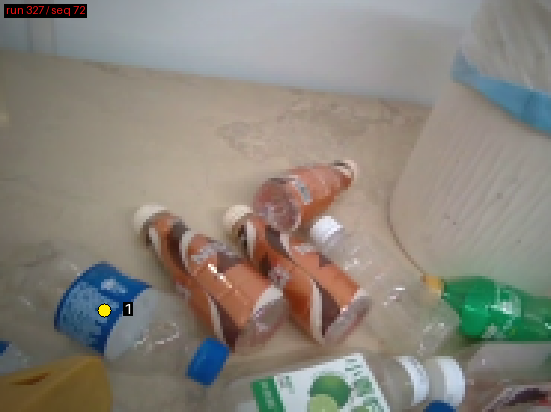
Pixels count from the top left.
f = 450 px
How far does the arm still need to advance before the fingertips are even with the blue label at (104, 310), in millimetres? The blue label at (104, 310): 165 mm.
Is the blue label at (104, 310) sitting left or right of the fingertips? I'm going with left.
